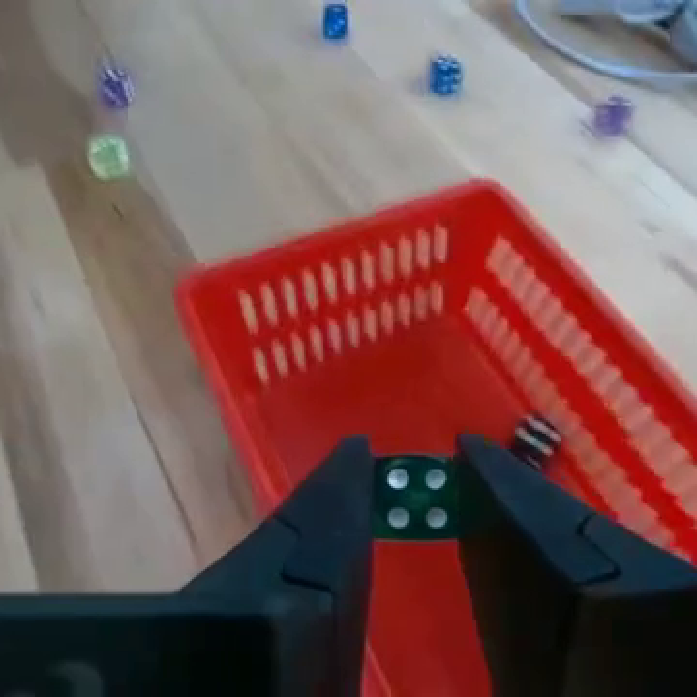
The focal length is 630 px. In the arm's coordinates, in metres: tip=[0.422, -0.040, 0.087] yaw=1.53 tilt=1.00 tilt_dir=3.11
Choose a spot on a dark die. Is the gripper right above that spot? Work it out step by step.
Dark die: pixel (535, 440)
Spot straight below the gripper: (397, 601)
Error right in the picture ≈ 0.045 m
Error up in the picture ≈ 0.047 m
Picture right, in the arm's axes = (cos(yaw), sin(yaw)) = (cos(1.53), sin(1.53)) = (0.041, 0.999)
Picture up, in the arm's axes = (-sin(yaw), cos(yaw)) = (-0.999, 0.041)
Move = error right × picture right + error up × picture up = 0.045 × (0.041, 0.999) + 0.047 × (-0.999, 0.041) = (-0.045, 0.047) m
Goal = tip + move = (0.422, -0.040) + (-0.045, 0.047) = (0.377, 0.007) m
Distance to move = √((-0.045)² + 0.047²) = 0.065 m
Lined up (within 0.02 m)? 0.065 ≥ 0.02, so no
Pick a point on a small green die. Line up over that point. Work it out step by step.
Small green die: pixel (415, 492)
Spot straight below the gripper: (397, 601)
Error right in the picture ≈ -0.002 m
Error up in the picture ≈ -0.010 m (as if seen from straight overhead; perspective puts the point's pixel above the landing spot)
Picture right, in the arm's axes = (cos(yaw), sin(yaw)) = (cos(1.53), sin(1.53)) = (0.041, 0.999)
Picture up, in the arm's axes = (-sin(yaw), cos(yaw)) = (-0.999, 0.041)
Move = error right × picture right + error up × picture up = -0.002 × (0.041, 0.999) + (-0.010) × (-0.999, 0.041) = (0.010, -0.002) m
Goal = tip + move = (0.422, -0.040) + (0.010, -0.002) = (0.432, -0.042) m
Distance to move = √(0.010² + (-0.002)²) = 0.010 m
Lined up before the move (within 0.02 m)? 0.010 < 0.02, so yes
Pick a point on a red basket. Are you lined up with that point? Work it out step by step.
Red basket: pixel (502, 368)
Spot straight below the gripper: (397, 601)
Error right in the picture ≈ 0.040 m
Error up in the picture ≈ 0.079 m
Picture right, in the arm's axes = (cos(yaw), sin(yaw)) = (cos(1.53), sin(1.53)) = (0.041, 0.999)
Picture up, in the arm's axes = (-sin(yaw), cos(yaw)) = (-0.999, 0.041)
Move = error right × picture right + error up × picture up = 0.040 × (0.041, 0.999) + 0.079 × (-0.999, 0.041) = (-0.077, 0.043) m
Goal = tip + move = (0.422, -0.040) + (-0.077, 0.043) = (0.345, 0.003) m
Distance to move = √((-0.077)² + 0.043²) = 0.088 m
Lined up (within 0.02 m)? 0.088 ≥ 0.02, so no
